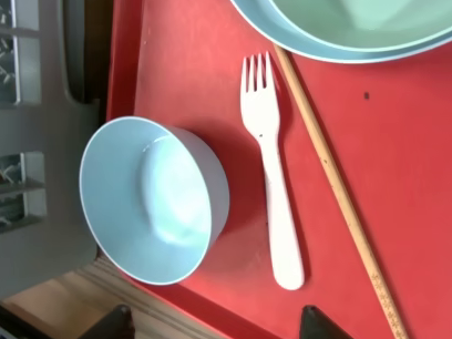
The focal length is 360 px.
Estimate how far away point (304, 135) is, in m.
0.224
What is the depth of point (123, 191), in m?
0.292
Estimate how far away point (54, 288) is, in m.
0.427
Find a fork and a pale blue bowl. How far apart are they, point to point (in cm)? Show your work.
Fork: at (259, 102), depth ≈ 22.3 cm
Pale blue bowl: at (154, 187), depth ≈ 29.6 cm
Gap across the image ≈ 9.4 cm
Depth gap = 29.6 - 22.3 = 7.3 cm
Distance = √(gap across the image² + depth gap²) = √(9.4² + 7.3²) = 11.9 cm
